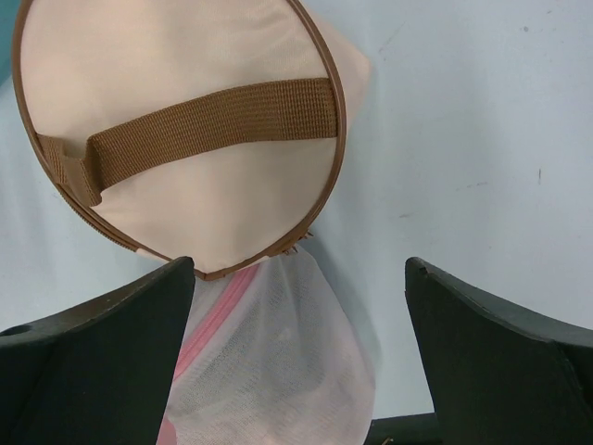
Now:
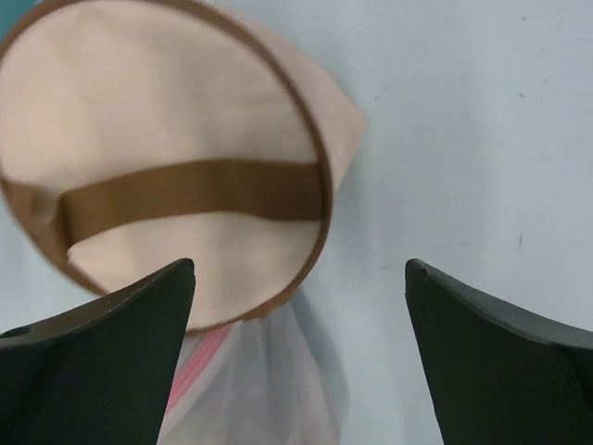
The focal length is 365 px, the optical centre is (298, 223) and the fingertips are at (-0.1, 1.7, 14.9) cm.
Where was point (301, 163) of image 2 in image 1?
[312, 79]
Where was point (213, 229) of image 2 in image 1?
[232, 163]
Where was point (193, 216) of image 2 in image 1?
[213, 152]
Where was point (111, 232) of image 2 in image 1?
[138, 178]
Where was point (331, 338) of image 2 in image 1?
[357, 290]
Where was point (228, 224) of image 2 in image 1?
[246, 156]
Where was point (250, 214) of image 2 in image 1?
[267, 142]
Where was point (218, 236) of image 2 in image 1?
[237, 171]
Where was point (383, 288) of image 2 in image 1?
[404, 237]
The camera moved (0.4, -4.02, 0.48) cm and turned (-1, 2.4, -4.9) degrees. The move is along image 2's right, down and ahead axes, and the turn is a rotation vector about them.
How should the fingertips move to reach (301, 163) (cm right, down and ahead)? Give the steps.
Same point in image 1: (312, 79)
Lens distortion: small
Without the rotation = (312, 79) rotated by (1, -2.4, 4.9) degrees = (309, 73)
Disparity in y = 73 − 163 = -90 px
Pixels from centre = 73 − 223 = -150 px
Depth = (focal length × move down − pixels from centre × move ahead) / disparity = (365 × (-4.02) − (-150) × 0.48) / (-90) = (-1467.3 − (-72)) / (-90) = -1395.3 / (-90) = 15.5 cm
Right of the camera = (x − centre x) × depth / focal length = (301 − 298) × 15.5 / 365 = 0.1 cm
Down from the camera = (y − centre y) × depth / focal length = (163 − 223) × 15.5 / 365 = -2.5 cm
Offset = (right, down, depth) − fingertips = (0.1, -2.5, 15.5) − (-0.1, 1.7, 14.9) = (0.2, -4.2, 0.6) cm
Would closing now pinch that exact spot? no
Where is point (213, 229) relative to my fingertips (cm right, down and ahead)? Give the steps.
Same point in image 1: (232, 163)
Lens distortion: small
Without the rotation = (232, 163) rotated by (1, -2.4, 4.9) degrees = (222, 150)
Disparity in y = 150 − 229 = -79 px
Pixels from centre = 150 − 223 = -73 px
Depth = (focal length × move down − pixels from centre × move ahead) / disparity = (365 × (-4.02) − (-73) × 0.48) / (-79) = (-1467.3 − (-35.04)) / (-79) = -1432.26 / (-79) = 18.1 cm
Right of the camera = (x − centre x) × depth / focal length = (213 − 298) × 18.1 / 365 = -4.2 cm
Down from the camera = (y − centre y) × depth / focal length = (229 − 223) × 18.1 / 365 = 0.3 cm
Offset = (right, down, depth) − fingertips = (-4.2, 0.3, 18.1) − (-0.1, 1.7, 14.9) = (-4.1, -1.4, 3.2) cm
Would closing now pinch that exact spot? no
